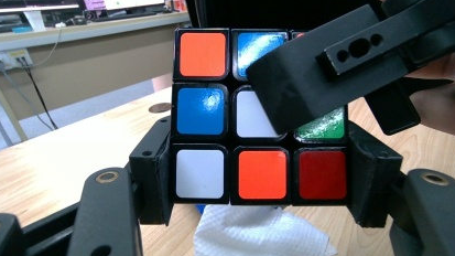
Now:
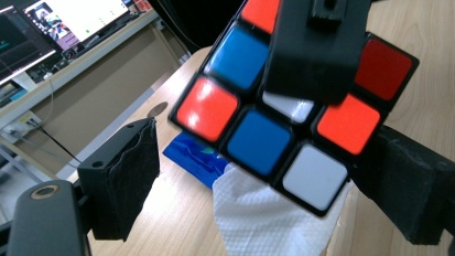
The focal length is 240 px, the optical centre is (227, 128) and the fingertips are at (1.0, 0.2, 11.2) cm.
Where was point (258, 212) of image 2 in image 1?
[237, 247]
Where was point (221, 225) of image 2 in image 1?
[199, 247]
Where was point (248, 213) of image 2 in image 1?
[228, 245]
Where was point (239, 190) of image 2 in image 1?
[229, 221]
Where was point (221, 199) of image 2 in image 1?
[210, 222]
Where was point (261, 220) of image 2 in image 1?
out of view
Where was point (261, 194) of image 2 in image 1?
[247, 233]
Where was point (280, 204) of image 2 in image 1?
[259, 248]
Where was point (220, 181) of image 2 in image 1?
[216, 206]
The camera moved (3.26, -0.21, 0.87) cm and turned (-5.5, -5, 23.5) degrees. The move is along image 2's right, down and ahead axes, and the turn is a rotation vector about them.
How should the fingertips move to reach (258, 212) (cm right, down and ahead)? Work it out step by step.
In image 1: (237, 247)
Lens distortion: small
With the camera's turn undone = (237, 247) rotated by (5.5, 5, -23.5) degrees = (298, 204)
Parallax in x = 298 - 258 = 40 px
Pixels from centre = 298 - 227 = 71 px
Depth = (focal length × move right - pixels from centre × move ahead) / parallax = (240 × 3.26 - 71 × 0.87) / 40 = (782.4 - 61.77) / 40 = 720.63 / 40 = 18.0 cm
Right of the camera = (x - centre x) × depth / focal length = (258 - 227) × 18.0 / 240 = 2.3 cm
Down from the camera = (y - centre y) × depth / focal length = (212 - 128) × 18.0 / 240 = 6.3 cm
Offset = (right, down, depth) - fingertips = (2.3, 6.3, 18.0) - (1.0, 0.2, 11.2) = (1.3, 6.1, 6.8) cm
Between the fingers? no
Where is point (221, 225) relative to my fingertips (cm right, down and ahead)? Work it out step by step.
In image 1: (199, 247)
Lens distortion: small
With the camera's turn undone = (199, 247) rotated by (5.5, 5, -23.5) degrees = (263, 217)
Parallax in x = 263 - 221 = 42 px
Pixels from centre = 263 - 227 = 36 px
Depth = (focal length × move right - pixels from centre × move ahead) / parallax = (240 × 3.26 - 36 × 0.87) / 42 = (782.4 - 31.32) / 42 = 751.08 / 42 = 17.9 cm
Right of the camera = (x - centre x) × depth / focal length = (221 - 227) × 17.9 / 240 = -0.4 cm
Down from the camera = (y - centre y) × depth / focal length = (225 - 128) × 17.9 / 240 = 7.2 cm
Offset = (right, down, depth) - fingertips = (-0.4, 7.2, 17.9) - (1.0, 0.2, 11.2) = (-1.4, 7.0, 6.7) cm
Between the fingers? no
